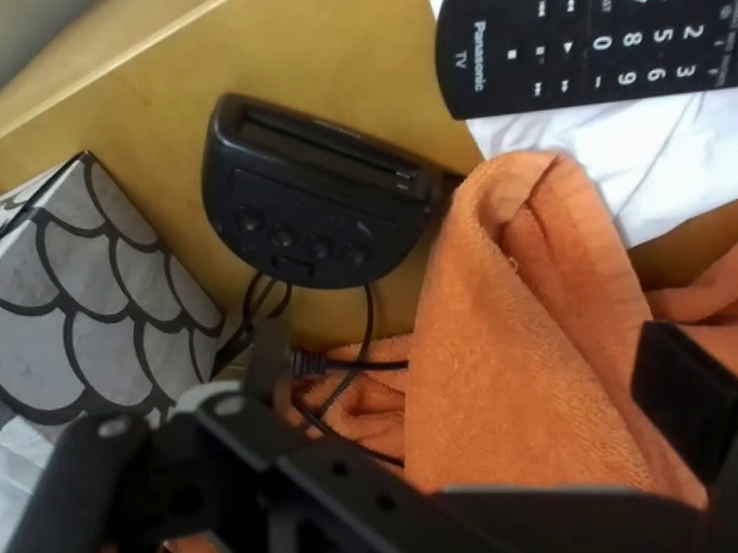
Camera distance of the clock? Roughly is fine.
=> The clock sits about 25 cm away.
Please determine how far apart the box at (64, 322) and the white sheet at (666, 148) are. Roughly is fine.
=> 25 cm or so.
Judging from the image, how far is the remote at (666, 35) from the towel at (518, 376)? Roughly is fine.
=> roughly 14 cm
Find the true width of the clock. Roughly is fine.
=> That'd be about 9 cm.
